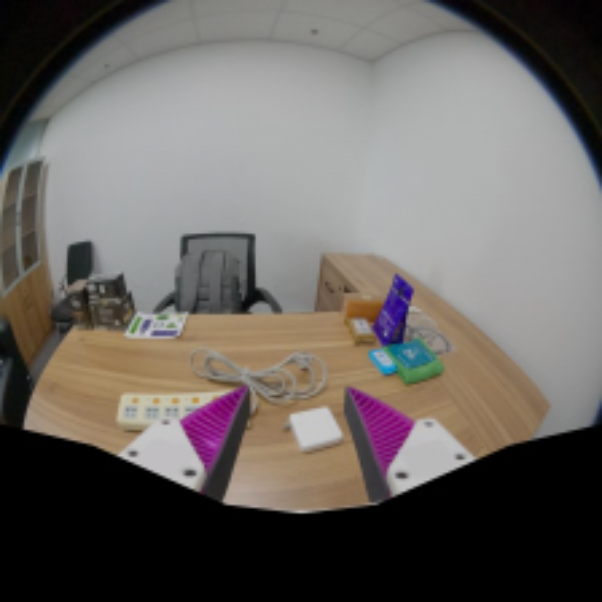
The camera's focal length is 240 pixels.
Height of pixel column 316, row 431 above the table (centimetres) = 2.5
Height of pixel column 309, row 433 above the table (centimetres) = 2.5
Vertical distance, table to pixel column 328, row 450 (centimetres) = 0.0
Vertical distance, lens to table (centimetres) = 38.8
